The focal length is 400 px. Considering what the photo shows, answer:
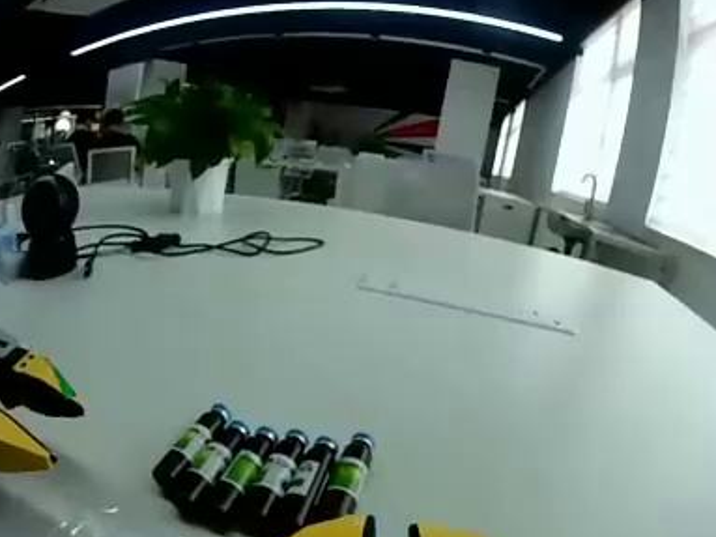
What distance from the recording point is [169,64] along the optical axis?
4965 millimetres

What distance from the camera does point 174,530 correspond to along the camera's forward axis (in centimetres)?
15.0

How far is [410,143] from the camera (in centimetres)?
587.7

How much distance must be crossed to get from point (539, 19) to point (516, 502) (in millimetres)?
4602

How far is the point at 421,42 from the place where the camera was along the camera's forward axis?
468.8 centimetres

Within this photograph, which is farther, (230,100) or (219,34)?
(219,34)

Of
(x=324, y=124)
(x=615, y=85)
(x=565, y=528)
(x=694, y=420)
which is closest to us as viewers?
(x=565, y=528)

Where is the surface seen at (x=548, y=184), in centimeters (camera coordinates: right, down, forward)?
(205.1, -99.0, 393.5)

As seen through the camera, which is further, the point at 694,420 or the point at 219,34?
the point at 219,34

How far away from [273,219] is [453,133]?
510.6 centimetres

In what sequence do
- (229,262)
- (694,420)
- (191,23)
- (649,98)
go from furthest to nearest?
(191,23)
(649,98)
(229,262)
(694,420)

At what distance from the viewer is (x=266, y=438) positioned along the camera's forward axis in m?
0.21

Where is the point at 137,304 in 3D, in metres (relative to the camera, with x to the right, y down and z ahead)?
(-0.249, 0.030, 0.395)

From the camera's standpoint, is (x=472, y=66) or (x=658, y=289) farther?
(x=472, y=66)

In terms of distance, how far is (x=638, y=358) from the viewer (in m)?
0.41

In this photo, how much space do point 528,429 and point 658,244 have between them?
6.412 feet

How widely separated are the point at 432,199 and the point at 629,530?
4.311 feet

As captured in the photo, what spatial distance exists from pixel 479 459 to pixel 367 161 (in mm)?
1314

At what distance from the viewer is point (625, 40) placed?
231.4 centimetres

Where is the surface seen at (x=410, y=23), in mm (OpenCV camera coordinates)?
(541, -3121, 4269)

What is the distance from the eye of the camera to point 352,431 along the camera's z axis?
0.25 m

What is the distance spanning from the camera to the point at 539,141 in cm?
465.9

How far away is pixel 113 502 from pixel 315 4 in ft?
16.22
